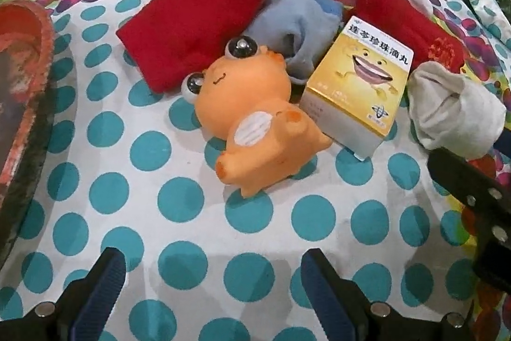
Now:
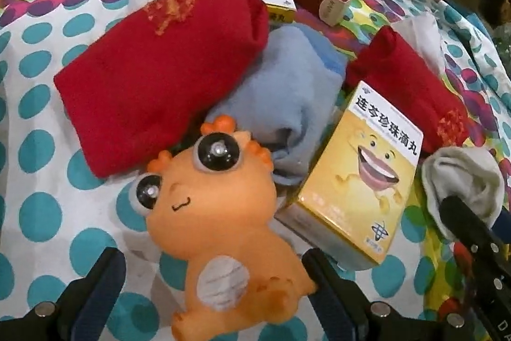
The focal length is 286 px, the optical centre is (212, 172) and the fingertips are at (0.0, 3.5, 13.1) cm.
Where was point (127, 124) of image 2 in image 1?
[175, 52]
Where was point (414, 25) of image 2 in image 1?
out of view
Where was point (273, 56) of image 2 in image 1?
out of view
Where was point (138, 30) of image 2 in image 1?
out of view
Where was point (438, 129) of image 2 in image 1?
[429, 53]
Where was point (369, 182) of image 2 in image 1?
[365, 78]
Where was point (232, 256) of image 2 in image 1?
[260, 110]
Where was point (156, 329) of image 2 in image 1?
[202, 207]
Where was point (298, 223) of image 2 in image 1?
[313, 110]
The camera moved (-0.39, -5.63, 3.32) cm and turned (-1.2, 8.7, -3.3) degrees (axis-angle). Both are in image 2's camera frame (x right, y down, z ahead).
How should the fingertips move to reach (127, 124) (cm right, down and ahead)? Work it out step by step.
Same point in image 1: (175, 52)
Lens distortion: too large to triangulate
Depth by eye: about 12.0 cm
Right of the camera: about -3.7 cm
Down from the camera: about -2.1 cm
From the fingertips = (right, down, depth) - fingertips = (-3.7, -2.1, 12.0) - (0.0, 3.5, 13.1) = (-3.7, -5.6, -1.1) cm
Is that point where the fingertips would close? no
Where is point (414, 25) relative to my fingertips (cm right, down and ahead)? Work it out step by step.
Same point in image 1: out of view, so can't triangulate
Depth by eye: about 15.3 cm
Right of the camera: about 15.2 cm
Down from the camera: about -11.0 cm
From the fingertips = (right, down, depth) - fingertips = (15.2, -11.0, 15.3) - (0.0, 3.5, 13.1) = (15.2, -14.5, 2.2) cm
Is that point where the fingertips would close? no
